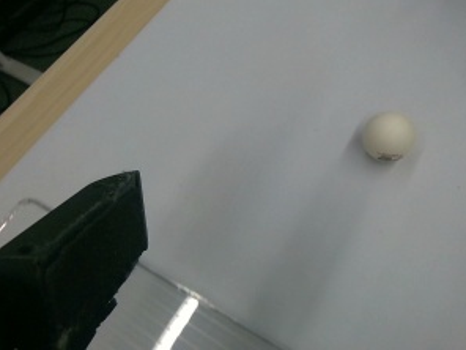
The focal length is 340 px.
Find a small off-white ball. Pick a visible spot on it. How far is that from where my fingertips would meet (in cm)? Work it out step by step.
Where the fingertips would meet: pixel (312, 180), depth ≈ 11.2 cm
Small off-white ball: pixel (389, 136), depth ≈ 25.3 cm
Forward = object depth − fingertip depth = 25.3 − 11.2 = 14.1 cm
Right of the fingertips ≈ 7.0 cm
Down from the fingertips ≈ -2.4 cm
Total distance = √(forward² + right² + down²) = √(14.1² + 7.0² + (-2.4)²) = 15.9 cm
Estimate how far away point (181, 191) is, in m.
0.293
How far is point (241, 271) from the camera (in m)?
0.255
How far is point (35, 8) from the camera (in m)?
1.569
